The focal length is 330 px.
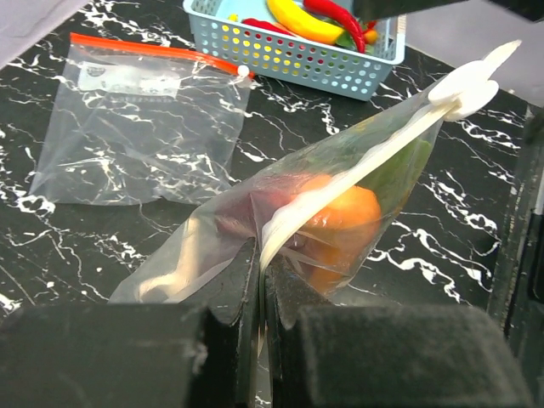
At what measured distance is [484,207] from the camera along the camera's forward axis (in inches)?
17.83

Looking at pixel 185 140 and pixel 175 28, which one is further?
pixel 175 28

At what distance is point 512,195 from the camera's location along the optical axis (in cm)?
47.1

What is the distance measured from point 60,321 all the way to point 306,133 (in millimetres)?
454

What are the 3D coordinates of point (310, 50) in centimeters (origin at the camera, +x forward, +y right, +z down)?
(43.9, 5.9, -20.6)

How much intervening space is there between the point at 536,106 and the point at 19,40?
0.809 metres

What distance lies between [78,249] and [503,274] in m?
0.508

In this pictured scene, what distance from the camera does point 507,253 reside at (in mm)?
428

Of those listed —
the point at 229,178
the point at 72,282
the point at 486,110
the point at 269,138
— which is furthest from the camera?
the point at 486,110

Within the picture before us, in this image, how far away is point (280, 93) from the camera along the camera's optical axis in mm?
491

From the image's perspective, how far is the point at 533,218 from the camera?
1.505 ft

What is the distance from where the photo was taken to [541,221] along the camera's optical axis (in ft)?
1.499

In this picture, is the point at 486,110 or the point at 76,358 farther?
the point at 486,110

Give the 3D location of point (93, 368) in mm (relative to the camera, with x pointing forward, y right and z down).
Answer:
(30, -16, 15)

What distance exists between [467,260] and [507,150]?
211 millimetres

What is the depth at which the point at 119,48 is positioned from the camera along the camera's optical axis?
47.0 cm

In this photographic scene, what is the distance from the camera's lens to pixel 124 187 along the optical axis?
39.8 cm

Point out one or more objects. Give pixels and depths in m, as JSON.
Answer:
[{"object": "white slider", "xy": [463, 85], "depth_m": 0.089}, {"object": "red zip", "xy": [155, 48], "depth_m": 0.458}, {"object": "yellow banana", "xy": [297, 17], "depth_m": 0.520}]
